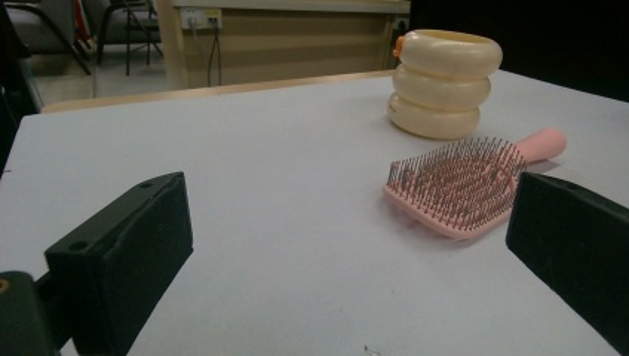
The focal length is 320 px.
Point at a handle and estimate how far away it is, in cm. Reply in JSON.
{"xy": [540, 146], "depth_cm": 30.0}
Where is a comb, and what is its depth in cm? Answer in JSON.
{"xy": [451, 186], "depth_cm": 23.0}
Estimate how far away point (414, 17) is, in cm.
152.5
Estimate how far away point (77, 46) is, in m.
3.112
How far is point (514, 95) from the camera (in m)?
0.519
